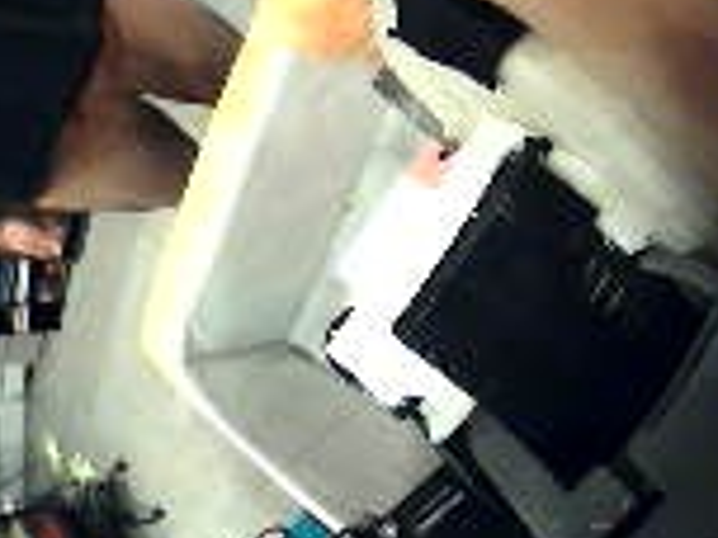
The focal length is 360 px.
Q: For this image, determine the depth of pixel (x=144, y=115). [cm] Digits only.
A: 39.1
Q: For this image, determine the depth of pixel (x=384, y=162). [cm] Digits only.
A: 33.7
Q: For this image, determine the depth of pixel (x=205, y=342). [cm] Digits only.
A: 25.7
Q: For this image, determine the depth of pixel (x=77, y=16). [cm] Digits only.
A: 23.3
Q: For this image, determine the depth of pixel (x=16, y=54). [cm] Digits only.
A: 19.1
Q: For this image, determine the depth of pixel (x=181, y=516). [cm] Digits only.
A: 142.5
